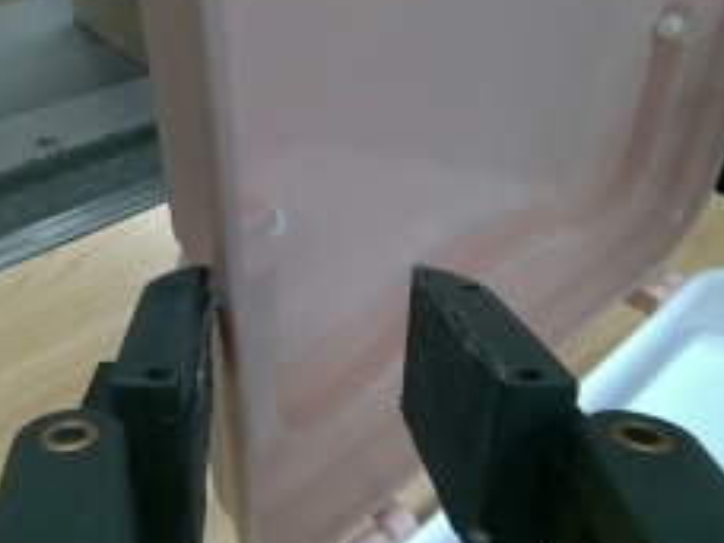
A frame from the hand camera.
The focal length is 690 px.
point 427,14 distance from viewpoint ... 6.7 inches
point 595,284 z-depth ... 10.1 inches
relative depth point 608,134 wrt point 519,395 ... 6.7 inches
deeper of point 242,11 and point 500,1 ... Point 500,1
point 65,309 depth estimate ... 14.5 inches
